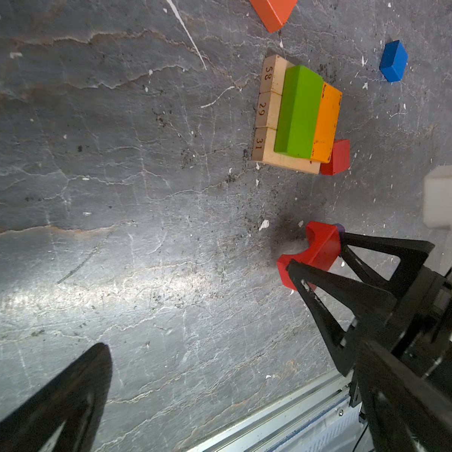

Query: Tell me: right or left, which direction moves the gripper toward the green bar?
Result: right
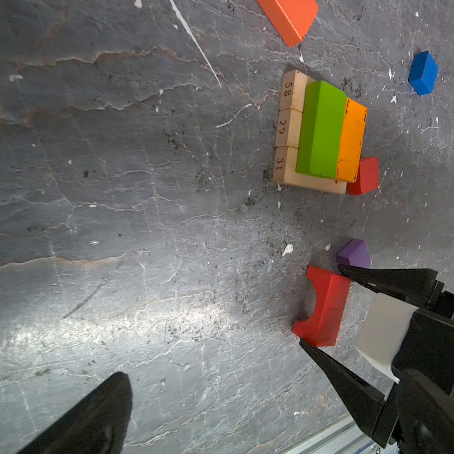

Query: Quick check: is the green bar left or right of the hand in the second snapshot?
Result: right
